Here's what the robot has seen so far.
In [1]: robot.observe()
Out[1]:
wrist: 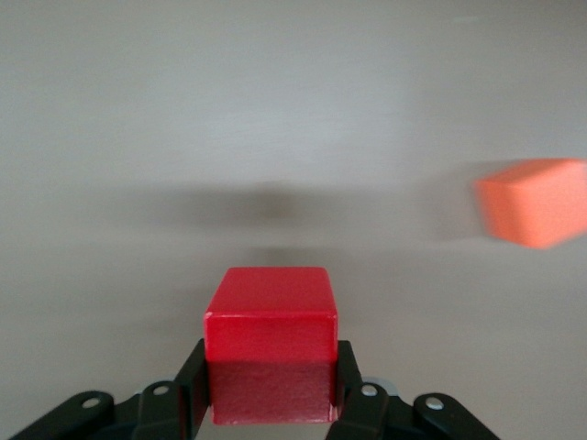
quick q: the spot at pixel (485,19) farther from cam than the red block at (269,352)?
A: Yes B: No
A
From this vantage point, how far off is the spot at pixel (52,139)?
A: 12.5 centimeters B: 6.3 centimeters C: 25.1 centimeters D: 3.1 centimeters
C
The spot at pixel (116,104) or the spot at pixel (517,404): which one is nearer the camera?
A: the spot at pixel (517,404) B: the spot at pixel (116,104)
B
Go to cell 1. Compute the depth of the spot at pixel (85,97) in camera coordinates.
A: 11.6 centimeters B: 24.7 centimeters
B
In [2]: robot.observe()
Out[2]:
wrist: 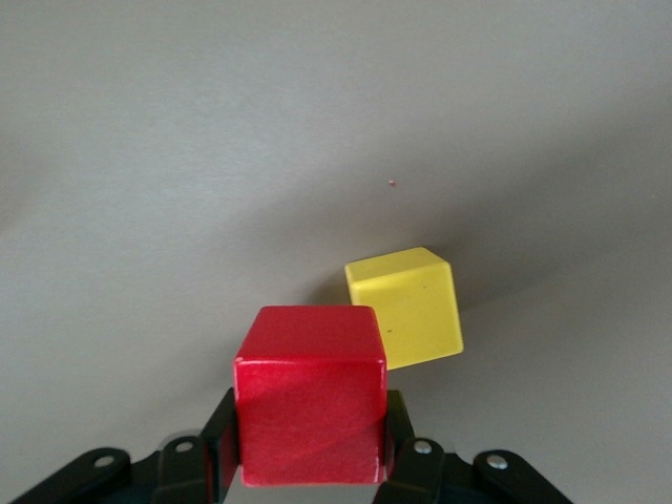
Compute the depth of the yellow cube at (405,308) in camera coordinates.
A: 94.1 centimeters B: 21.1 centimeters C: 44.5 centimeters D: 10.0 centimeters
B
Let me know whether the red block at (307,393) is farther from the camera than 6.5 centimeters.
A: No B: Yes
B
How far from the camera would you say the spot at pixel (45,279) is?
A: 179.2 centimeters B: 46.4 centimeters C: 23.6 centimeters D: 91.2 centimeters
C
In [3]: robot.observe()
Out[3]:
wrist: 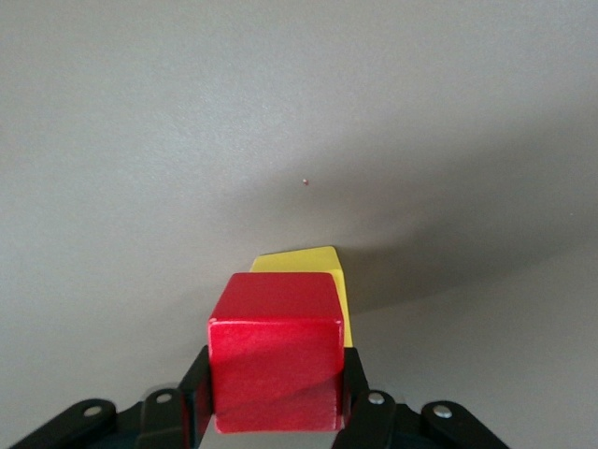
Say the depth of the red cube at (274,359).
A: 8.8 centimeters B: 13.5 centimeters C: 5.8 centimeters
B
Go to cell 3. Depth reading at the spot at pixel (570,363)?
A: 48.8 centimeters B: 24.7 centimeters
B
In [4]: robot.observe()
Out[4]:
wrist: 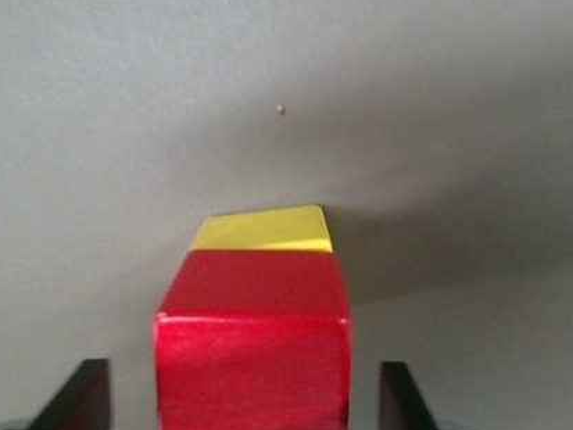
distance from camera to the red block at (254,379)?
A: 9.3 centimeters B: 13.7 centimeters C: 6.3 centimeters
B
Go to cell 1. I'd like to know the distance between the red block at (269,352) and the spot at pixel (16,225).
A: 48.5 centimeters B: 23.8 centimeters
B
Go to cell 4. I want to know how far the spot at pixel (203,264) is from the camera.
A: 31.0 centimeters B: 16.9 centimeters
B
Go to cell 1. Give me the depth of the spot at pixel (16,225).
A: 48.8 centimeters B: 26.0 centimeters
B
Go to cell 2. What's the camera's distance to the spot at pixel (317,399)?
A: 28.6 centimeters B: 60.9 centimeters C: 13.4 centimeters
C
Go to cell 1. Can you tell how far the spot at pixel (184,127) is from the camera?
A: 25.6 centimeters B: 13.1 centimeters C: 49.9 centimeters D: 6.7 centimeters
A
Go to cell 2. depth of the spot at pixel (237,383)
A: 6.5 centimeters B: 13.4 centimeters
B
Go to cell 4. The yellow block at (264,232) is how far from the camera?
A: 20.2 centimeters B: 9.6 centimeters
A
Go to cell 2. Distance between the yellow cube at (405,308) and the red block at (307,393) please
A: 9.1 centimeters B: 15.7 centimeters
A
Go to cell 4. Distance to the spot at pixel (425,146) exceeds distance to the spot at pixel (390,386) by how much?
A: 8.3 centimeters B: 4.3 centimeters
A
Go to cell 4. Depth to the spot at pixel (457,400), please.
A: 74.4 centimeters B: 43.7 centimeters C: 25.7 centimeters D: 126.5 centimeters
C
